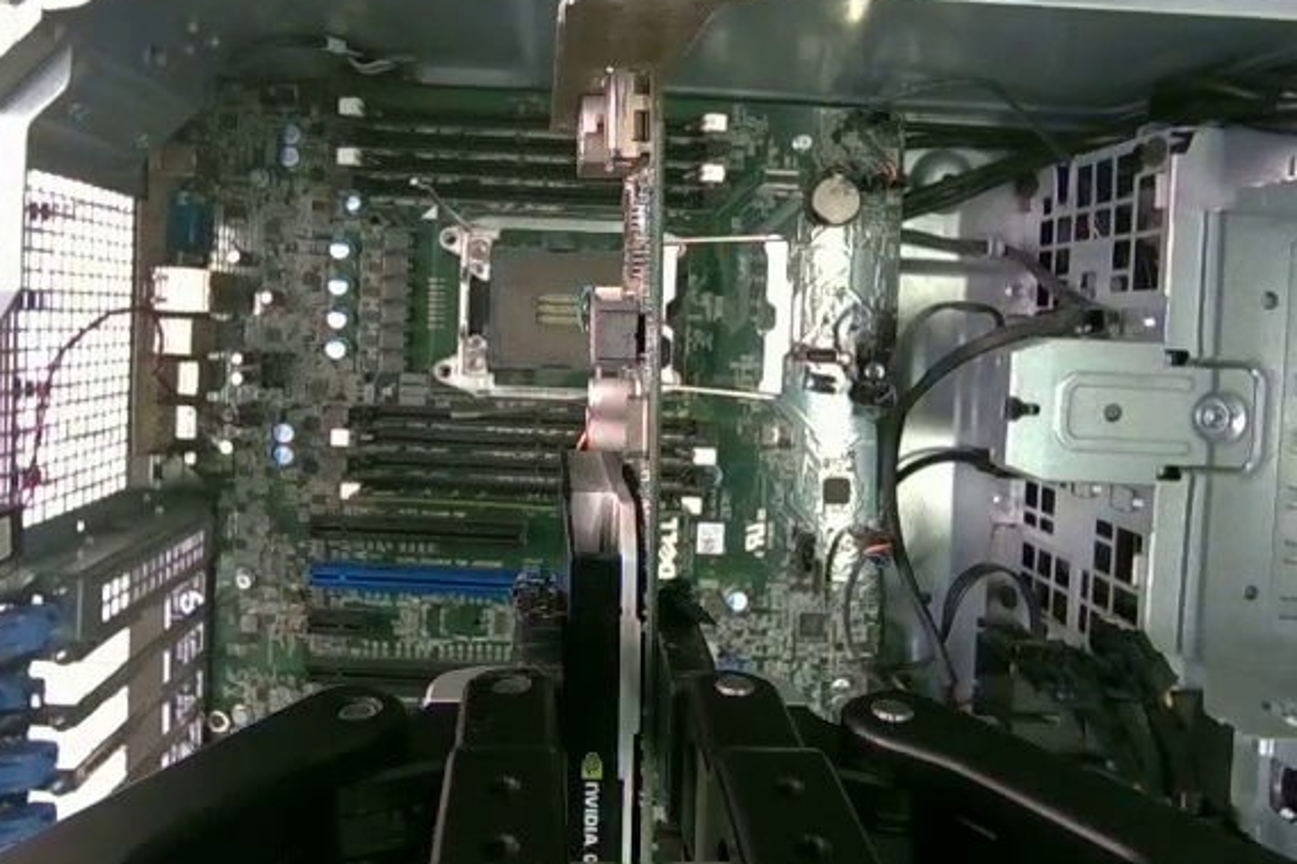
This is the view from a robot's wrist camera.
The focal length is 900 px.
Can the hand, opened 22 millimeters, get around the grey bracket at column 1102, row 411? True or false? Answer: false
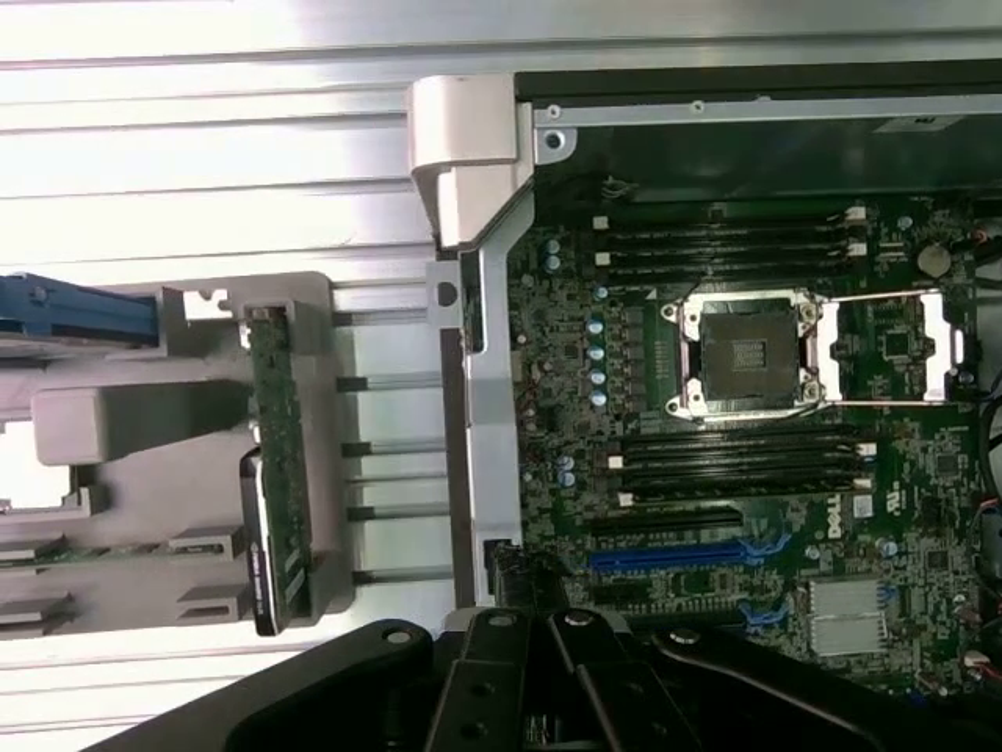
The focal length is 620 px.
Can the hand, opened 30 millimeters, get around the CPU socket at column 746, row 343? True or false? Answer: false
